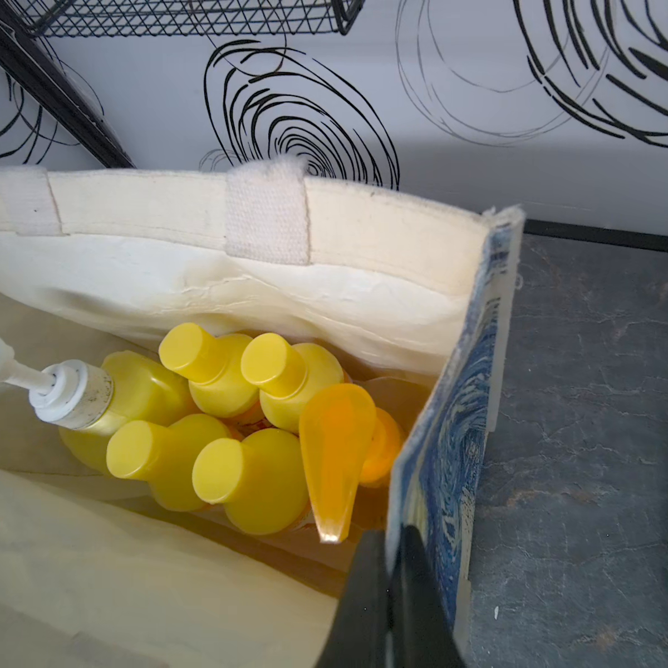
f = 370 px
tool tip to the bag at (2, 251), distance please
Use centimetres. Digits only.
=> 28.4
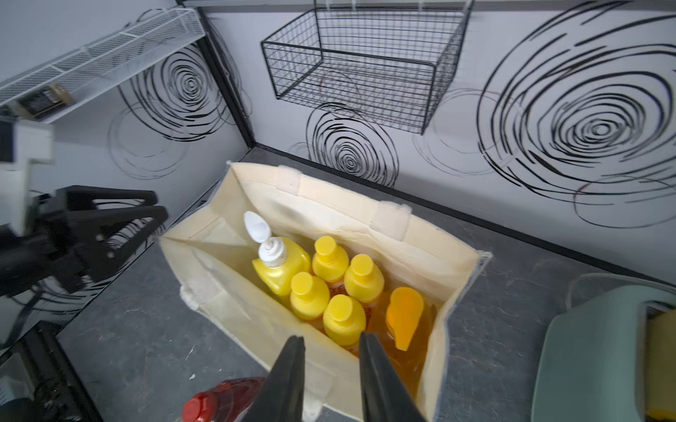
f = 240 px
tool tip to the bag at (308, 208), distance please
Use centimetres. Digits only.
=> 24.7
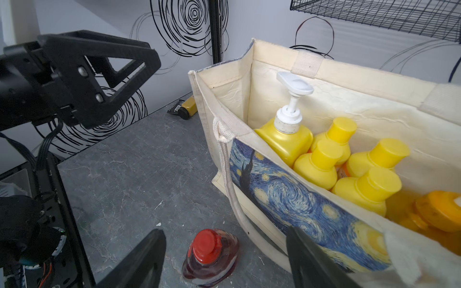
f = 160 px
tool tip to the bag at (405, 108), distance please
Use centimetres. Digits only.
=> 25.0
